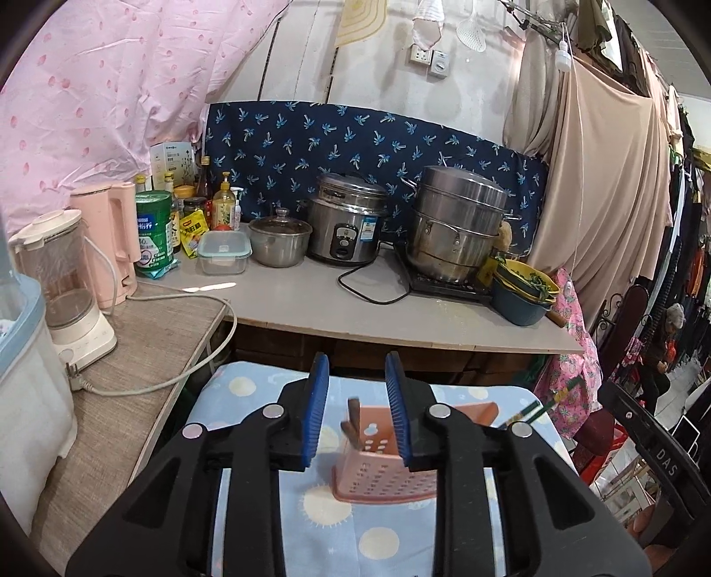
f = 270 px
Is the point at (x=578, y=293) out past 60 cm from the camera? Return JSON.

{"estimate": true}

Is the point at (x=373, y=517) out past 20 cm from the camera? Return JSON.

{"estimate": true}

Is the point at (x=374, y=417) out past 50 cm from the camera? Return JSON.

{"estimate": false}

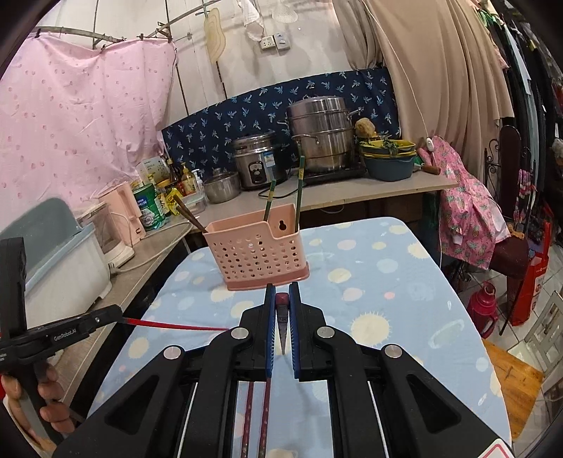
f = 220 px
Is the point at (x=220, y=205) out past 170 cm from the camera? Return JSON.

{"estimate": false}

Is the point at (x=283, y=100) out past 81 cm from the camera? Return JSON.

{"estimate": true}

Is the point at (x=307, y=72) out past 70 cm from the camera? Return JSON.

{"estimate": true}

